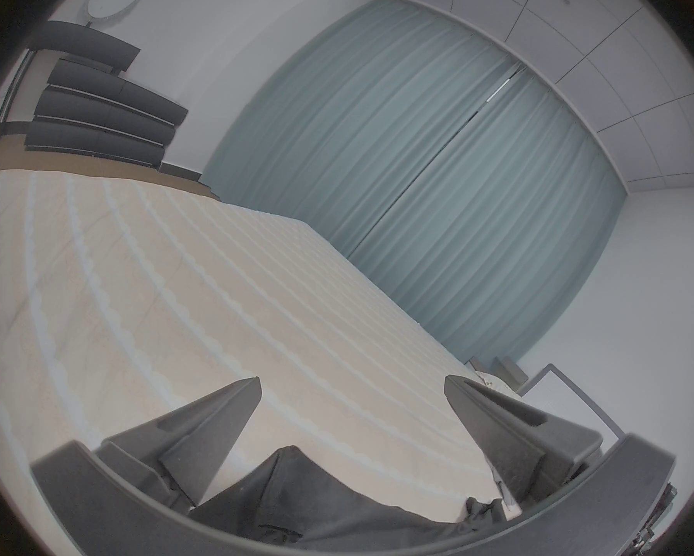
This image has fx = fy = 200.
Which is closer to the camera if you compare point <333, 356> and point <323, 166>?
point <333, 356>
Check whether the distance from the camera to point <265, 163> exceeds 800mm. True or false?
true
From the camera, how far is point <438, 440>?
around 307mm
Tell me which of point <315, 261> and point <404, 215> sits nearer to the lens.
point <315, 261>
